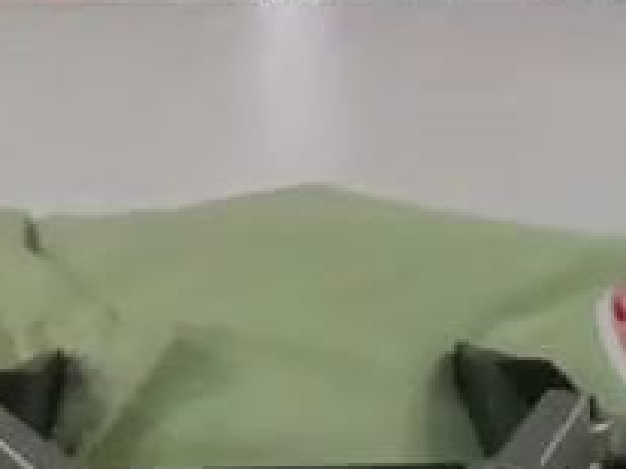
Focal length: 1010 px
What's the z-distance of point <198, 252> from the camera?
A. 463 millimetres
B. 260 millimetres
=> B. 260 millimetres
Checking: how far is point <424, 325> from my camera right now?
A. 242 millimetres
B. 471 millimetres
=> A. 242 millimetres
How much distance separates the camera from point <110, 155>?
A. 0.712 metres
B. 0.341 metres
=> B. 0.341 metres
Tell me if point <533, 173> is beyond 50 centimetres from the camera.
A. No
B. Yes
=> A. No
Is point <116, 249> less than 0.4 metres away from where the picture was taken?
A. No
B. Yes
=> B. Yes
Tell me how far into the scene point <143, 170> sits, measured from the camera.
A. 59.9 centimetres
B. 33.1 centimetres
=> B. 33.1 centimetres
